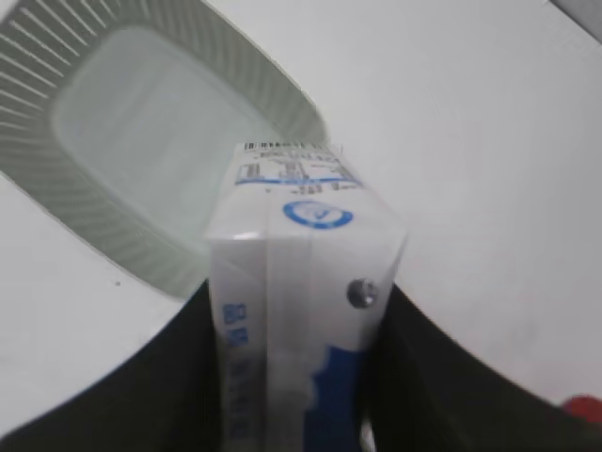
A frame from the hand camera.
Prompt: which is deeper the spot at pixel 488,409 or the spot at pixel 252,373
Reply in plain English.
Response: That's the spot at pixel 252,373.

Prompt: Compute the norm of the vector from the spot at pixel 520,184 to the spot at pixel 250,295. Reply in plain English.
Response: ~33.8 cm

Prompt: Determine whether the spot at pixel 520,184 is positioned at a distance of less than 90 cm from the camera. (yes/no)
Response: yes

Prompt: What's the z-distance of the spot at pixel 493,398 from the camera? Reply in plain English.
Response: I'd estimate 6.6 cm.

Prompt: i need the depth for the spot at pixel 250,295
Reply in plain English.
Response: About 8.3 cm from the camera.

